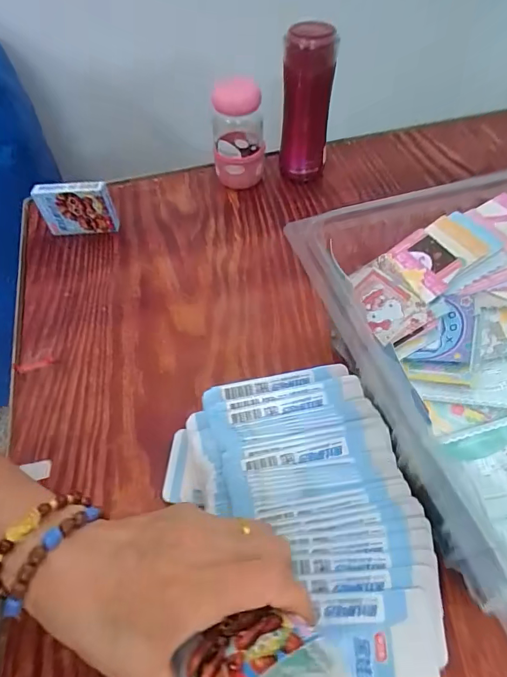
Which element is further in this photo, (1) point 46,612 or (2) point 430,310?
(2) point 430,310

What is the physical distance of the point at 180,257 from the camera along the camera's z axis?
1.675ft

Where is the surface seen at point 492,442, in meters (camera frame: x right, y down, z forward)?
(0.174, 0.076, 0.289)

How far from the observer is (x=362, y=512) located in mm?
289

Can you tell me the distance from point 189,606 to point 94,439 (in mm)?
230

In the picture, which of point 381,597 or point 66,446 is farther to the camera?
point 66,446

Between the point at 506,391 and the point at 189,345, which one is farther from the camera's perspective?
the point at 189,345

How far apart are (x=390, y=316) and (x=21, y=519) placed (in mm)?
299

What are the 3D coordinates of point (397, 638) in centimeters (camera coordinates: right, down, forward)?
(9.5, 19.8, 26.1)

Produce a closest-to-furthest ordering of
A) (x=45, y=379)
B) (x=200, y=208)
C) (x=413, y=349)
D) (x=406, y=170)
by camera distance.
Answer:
(x=413, y=349) → (x=45, y=379) → (x=200, y=208) → (x=406, y=170)

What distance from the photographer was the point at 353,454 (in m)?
0.31

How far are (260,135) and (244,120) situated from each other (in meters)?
0.03

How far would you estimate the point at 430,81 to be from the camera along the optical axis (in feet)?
2.54

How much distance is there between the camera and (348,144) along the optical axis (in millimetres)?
685

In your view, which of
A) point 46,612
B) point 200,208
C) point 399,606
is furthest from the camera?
point 200,208

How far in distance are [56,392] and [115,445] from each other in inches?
3.75

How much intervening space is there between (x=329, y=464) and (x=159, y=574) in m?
0.16

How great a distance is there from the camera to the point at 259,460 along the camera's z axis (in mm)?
311

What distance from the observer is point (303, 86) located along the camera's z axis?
50.7 centimetres

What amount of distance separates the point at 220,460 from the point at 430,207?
29.9 centimetres

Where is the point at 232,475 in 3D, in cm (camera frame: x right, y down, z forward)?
(-1.6, 10.7, 30.9)

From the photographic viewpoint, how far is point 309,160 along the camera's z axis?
0.58 m

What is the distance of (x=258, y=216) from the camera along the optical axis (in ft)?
1.82
